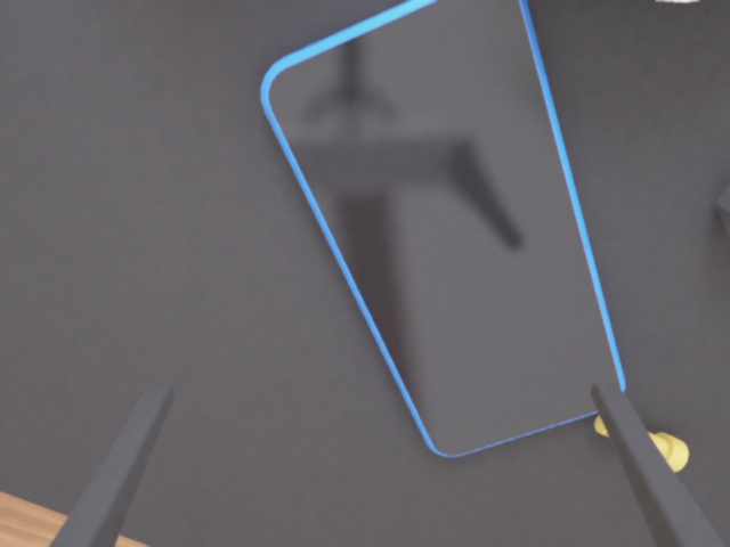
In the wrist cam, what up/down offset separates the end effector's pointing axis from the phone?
up by 29 millimeters
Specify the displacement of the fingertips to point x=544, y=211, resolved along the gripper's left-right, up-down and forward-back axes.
right by 47 millimeters; up by 30 millimeters; forward by 44 millimeters
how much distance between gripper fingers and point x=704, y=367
131 millimeters
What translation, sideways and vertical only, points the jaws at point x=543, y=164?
right by 45 millimeters; up by 43 millimeters
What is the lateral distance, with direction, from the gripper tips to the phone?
right by 21 millimeters
